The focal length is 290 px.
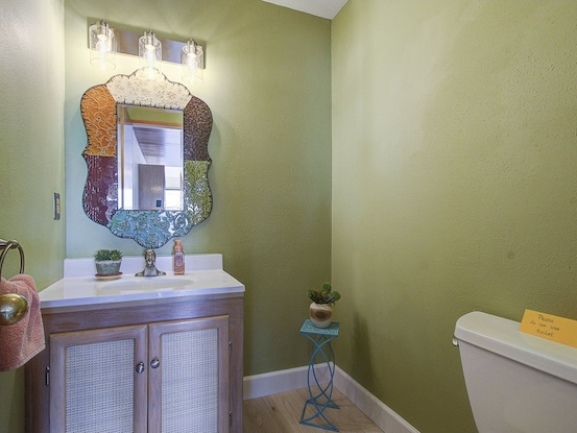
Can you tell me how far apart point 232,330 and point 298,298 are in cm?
75

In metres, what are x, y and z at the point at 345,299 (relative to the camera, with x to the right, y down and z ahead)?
(0.37, 0.55, 1.95)

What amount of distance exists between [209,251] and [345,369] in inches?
46.3

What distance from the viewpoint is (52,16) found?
1.29m

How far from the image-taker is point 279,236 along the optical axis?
193 centimetres

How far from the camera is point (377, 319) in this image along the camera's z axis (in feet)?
5.52

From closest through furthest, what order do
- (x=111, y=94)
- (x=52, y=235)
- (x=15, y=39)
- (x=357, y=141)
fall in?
(x=15, y=39), (x=52, y=235), (x=111, y=94), (x=357, y=141)

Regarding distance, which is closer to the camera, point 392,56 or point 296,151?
point 392,56

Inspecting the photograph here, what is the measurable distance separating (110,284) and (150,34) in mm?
1328

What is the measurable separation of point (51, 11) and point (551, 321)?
2.27m

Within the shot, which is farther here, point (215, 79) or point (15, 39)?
point (215, 79)

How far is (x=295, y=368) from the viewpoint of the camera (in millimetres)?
1984

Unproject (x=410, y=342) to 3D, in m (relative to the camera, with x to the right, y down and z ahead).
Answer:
(0.58, 0.61, 1.46)

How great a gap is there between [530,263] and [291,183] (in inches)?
50.3

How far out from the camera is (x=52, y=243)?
1270 millimetres

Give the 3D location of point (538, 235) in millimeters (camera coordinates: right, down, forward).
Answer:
(810, 61, 1007)

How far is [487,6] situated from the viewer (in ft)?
3.72

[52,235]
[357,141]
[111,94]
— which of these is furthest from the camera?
[357,141]

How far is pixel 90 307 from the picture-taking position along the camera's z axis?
3.56 ft

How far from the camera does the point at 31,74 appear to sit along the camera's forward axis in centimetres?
108

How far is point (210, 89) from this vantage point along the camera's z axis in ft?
5.72

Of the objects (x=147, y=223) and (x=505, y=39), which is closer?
(x=505, y=39)

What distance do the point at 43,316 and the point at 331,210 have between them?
5.41ft
